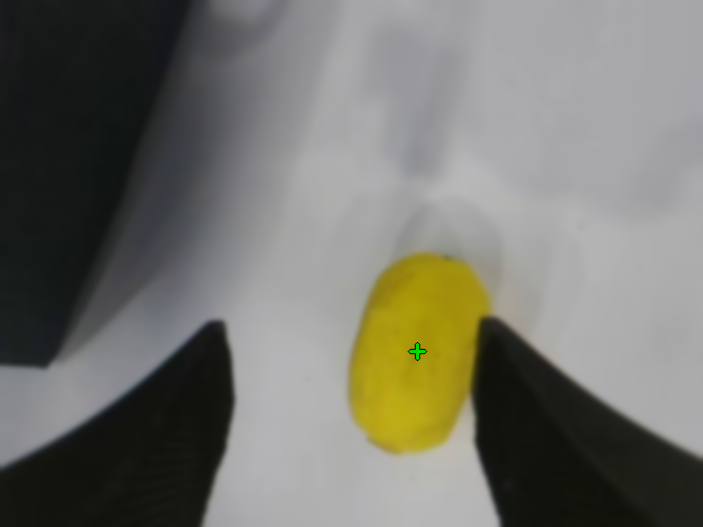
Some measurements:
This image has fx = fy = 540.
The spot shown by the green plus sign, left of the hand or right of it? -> right
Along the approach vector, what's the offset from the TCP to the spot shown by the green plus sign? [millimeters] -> 41
